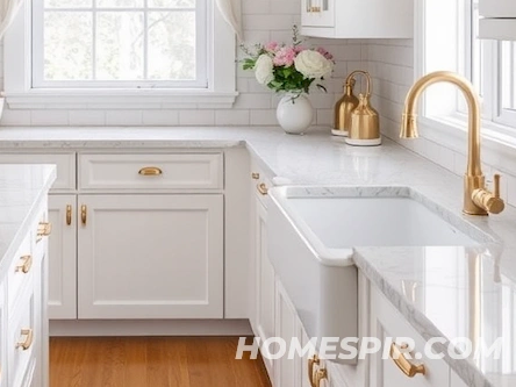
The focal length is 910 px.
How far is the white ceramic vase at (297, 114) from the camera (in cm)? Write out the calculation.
Endpoints: (296, 94), (296, 135)
Real size: about 18.9 cm
Size in pixels = 135 - 94 = 41 px
Depth = focal length * real size / size in pixels = 910 * 18.9 / 41 = 419.5 cm
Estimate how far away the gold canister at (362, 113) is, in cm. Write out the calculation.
Endpoints: (364, 72), (364, 146)
Real size: about 30.3 cm
Size in pixels = 146 - 72 = 74 px
Depth = focal length * real size / size in pixels = 910 * 30.3 / 74 = 372.6 cm
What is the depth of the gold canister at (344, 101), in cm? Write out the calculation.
Endpoints: (356, 72), (337, 136)
Real size: about 29.3 cm
Size in pixels = sqrt((356 - 337)^2 + (136 - 72)^2) = 67 px
Depth = focal length * real size / size in pixels = 910 * 29.3 / 67 = 398.0 cm
